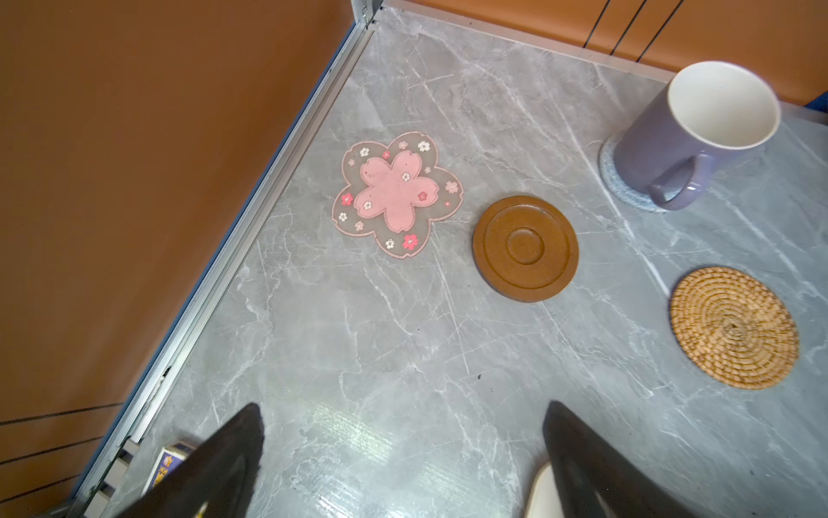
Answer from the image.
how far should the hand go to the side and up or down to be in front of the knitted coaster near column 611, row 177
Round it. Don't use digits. twenty-four centimetres right; one centimetre up
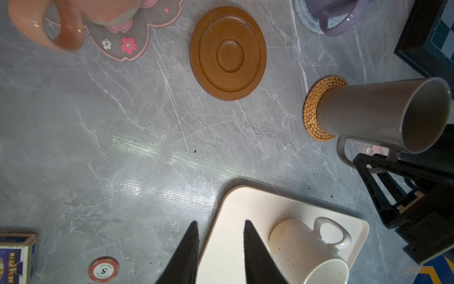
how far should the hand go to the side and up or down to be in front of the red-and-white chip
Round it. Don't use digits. seventeen centimetres left; eighteen centimetres down
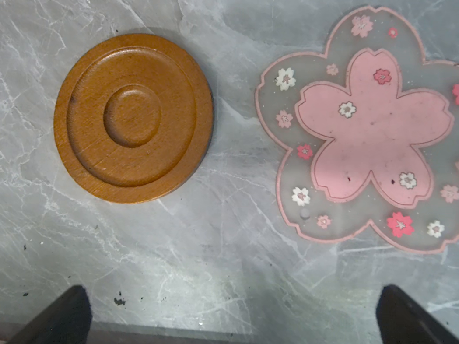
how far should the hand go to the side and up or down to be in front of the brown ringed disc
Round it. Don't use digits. seven centimetres left; zero centimetres up
